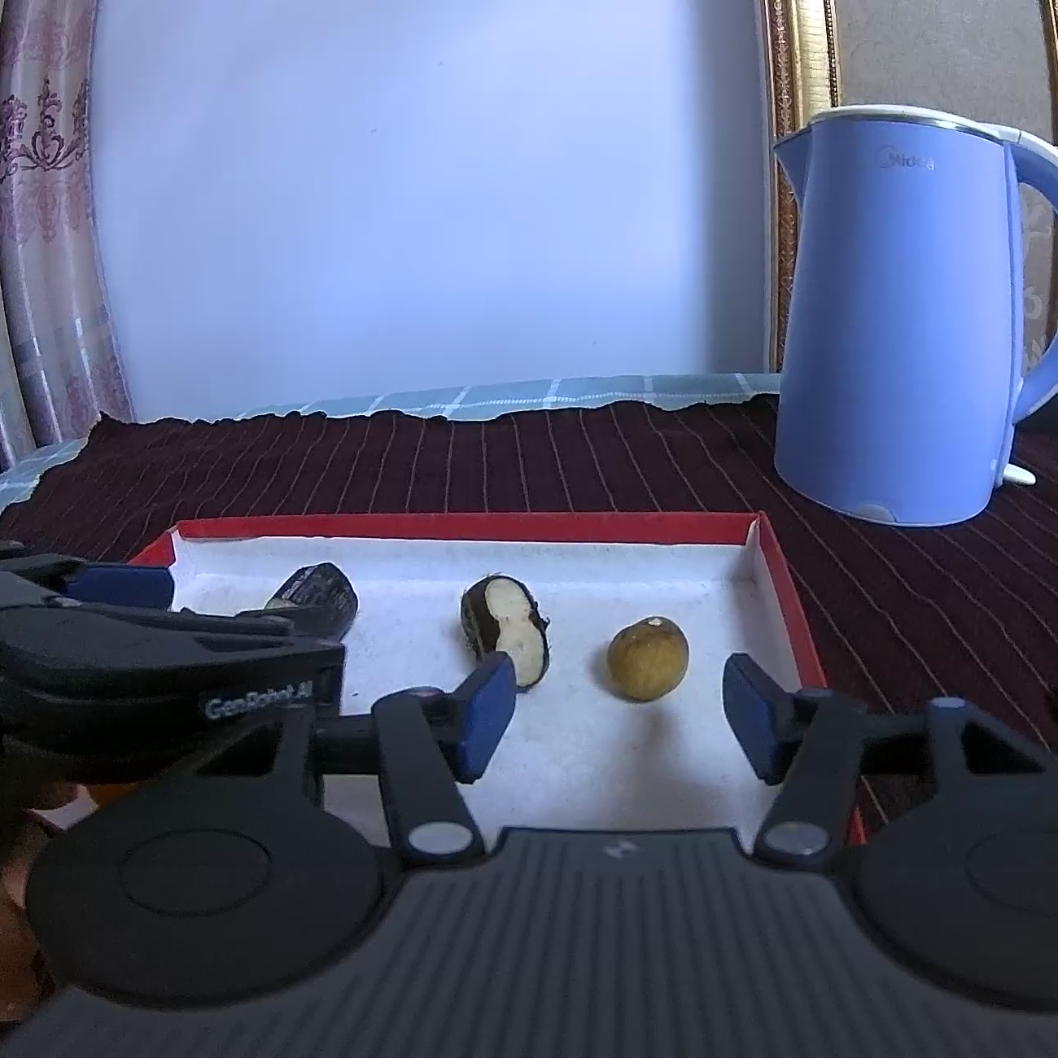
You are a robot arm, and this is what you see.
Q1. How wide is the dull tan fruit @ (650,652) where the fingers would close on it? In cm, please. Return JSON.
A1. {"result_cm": 2.8}

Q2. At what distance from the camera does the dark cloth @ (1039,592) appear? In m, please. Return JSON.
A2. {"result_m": 0.246}

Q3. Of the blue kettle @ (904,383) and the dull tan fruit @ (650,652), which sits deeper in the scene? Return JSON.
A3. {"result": "blue kettle"}

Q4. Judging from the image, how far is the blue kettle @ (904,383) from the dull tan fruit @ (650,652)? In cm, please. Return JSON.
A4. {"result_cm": 20.4}

